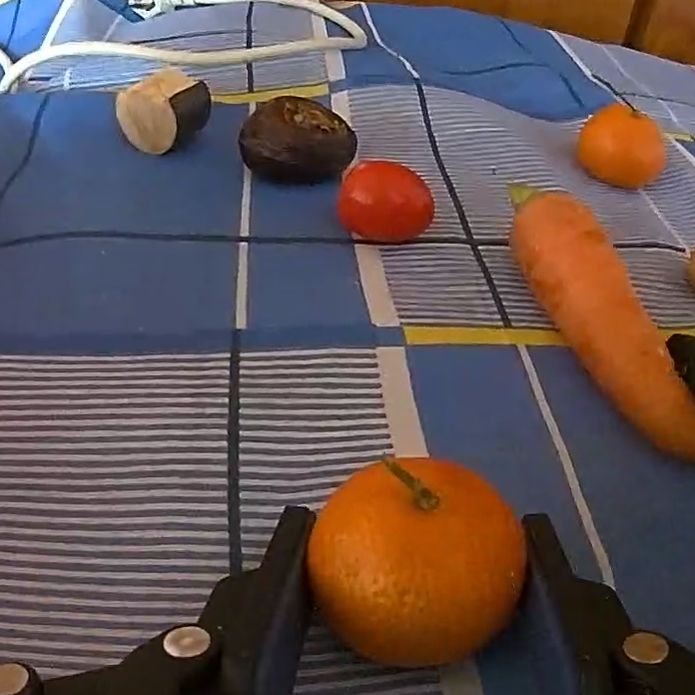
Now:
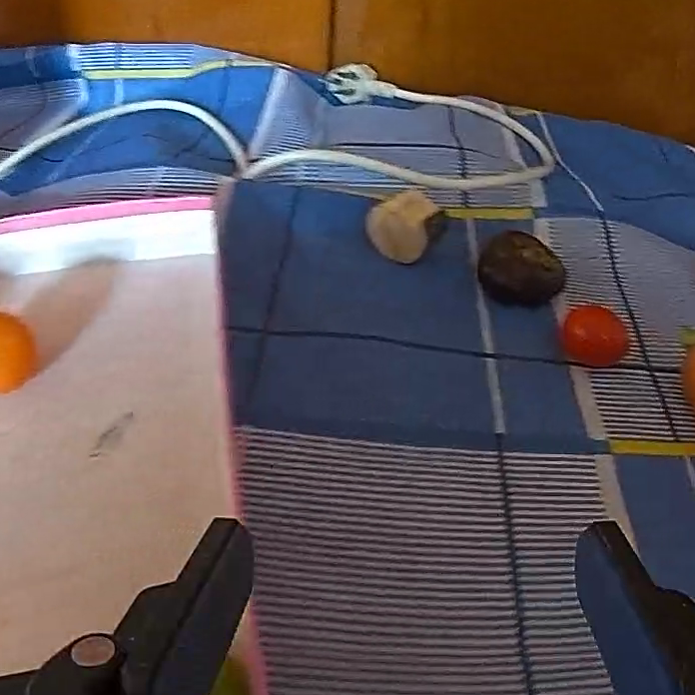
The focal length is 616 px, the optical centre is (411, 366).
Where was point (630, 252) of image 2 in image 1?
[452, 117]
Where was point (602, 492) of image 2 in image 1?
[384, 393]
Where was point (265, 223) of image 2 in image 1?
[7, 133]
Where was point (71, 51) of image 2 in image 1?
out of view
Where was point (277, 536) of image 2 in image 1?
out of view
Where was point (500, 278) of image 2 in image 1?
[266, 149]
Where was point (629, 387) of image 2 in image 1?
[439, 264]
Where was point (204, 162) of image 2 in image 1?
out of view
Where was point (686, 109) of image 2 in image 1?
out of view
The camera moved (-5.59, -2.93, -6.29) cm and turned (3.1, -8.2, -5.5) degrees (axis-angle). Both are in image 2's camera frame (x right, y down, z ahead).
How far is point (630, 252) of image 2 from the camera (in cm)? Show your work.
Match in image 1: (452, 117)
Lens distortion: too large to triangulate
Estimated depth ≈ 32.1 cm
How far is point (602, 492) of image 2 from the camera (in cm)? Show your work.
Match in image 1: (384, 393)
Lens distortion: too large to triangulate
Estimated depth ≈ 21.6 cm
